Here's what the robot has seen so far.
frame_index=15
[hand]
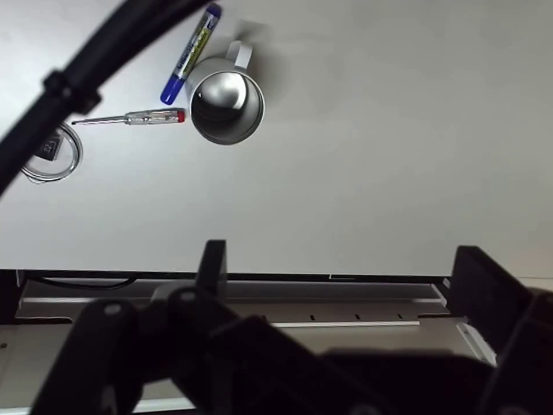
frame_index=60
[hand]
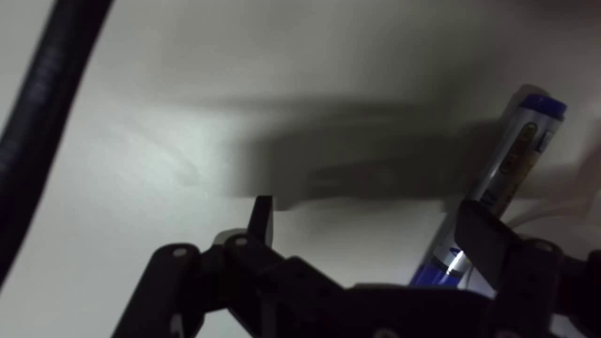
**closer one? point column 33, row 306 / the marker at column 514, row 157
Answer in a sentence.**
In the comparison between point column 33, row 306 and the marker at column 514, row 157, the closer to the camera is the marker at column 514, row 157.

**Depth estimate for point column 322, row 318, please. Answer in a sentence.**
The estimated depth of point column 322, row 318 from the camera is 7.7 cm.

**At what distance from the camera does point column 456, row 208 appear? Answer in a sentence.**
From the look of it, point column 456, row 208 is 18.0 cm from the camera.

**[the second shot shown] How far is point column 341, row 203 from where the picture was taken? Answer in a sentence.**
Point column 341, row 203 lies at roughly 17.8 cm from the camera.

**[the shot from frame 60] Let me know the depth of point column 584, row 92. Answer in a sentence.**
Measured from the camera, point column 584, row 92 is 16.4 cm away.

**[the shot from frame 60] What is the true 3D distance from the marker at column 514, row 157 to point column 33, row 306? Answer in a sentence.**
Between the marker at column 514, row 157 and point column 33, row 306, the distance is 26.2 cm.

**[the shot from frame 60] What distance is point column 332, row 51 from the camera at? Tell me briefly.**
The camera depth at point column 332, row 51 is 15.6 cm.

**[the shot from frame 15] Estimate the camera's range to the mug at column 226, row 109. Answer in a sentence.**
In camera coordinates, the mug at column 226, row 109 has a depth of 56.2 cm.

